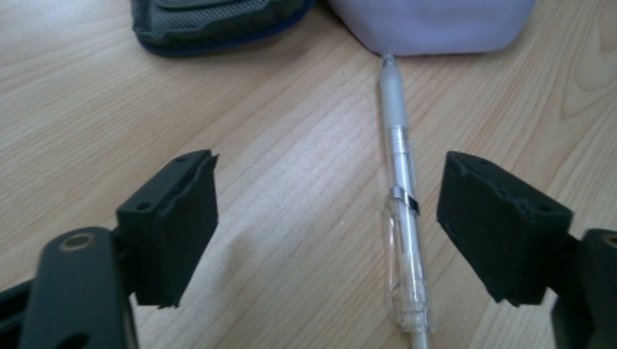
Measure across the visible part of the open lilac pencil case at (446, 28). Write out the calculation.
Physical size ≈ 9.7 cm
Edges: (348, 28), (521, 28)
Apparent size = 521 − 348 = 173 px
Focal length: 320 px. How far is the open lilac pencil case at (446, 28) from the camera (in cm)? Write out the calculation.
Distance from the camera = focal length × physical size ÷ apparent size = 320 × 9.7 ÷ 173 = 17.9 cm
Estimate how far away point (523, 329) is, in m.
0.12
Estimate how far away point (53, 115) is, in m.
0.15
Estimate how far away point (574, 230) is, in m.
0.14
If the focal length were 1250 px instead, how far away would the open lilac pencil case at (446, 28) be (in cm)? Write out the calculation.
Distance from the camera = focal length × physical size ÷ apparent size = 1250 × 9.7 ÷ 173 = 70.1 cm
